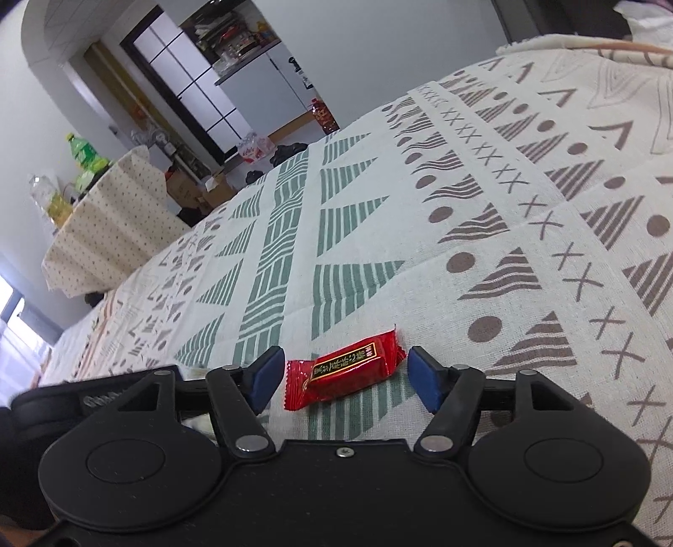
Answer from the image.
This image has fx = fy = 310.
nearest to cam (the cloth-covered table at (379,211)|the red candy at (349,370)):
red candy
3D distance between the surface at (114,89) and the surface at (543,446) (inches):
142.5
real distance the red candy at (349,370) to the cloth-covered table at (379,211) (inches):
5.6
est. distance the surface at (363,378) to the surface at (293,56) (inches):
54.5
